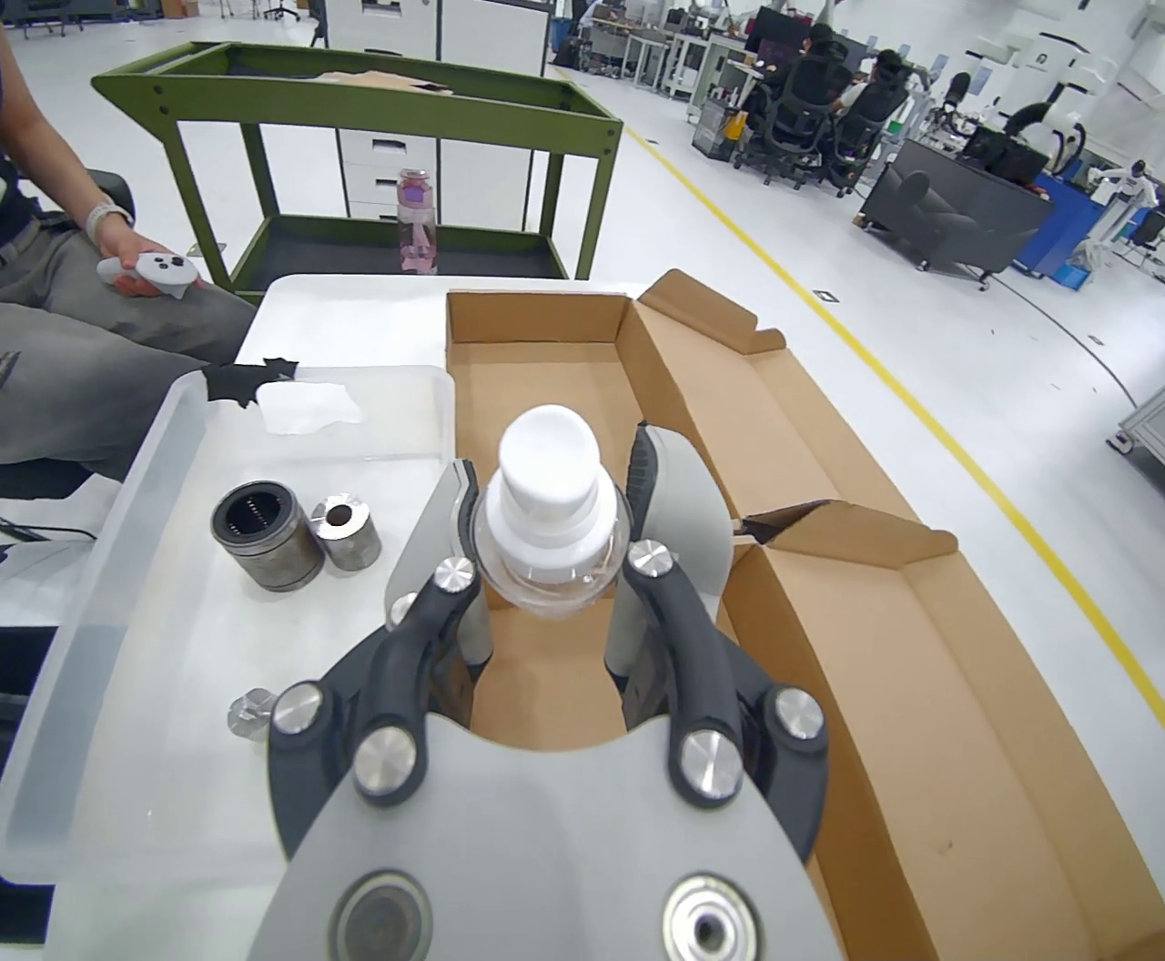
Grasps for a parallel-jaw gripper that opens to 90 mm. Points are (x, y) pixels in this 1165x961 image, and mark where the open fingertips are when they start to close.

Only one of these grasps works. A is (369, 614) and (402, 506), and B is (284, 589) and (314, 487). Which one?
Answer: B

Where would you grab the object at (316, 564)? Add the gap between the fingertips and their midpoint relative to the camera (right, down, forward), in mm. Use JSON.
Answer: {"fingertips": [[273, 595], [323, 485]], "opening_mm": 89, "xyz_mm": [-192, 52, 306]}

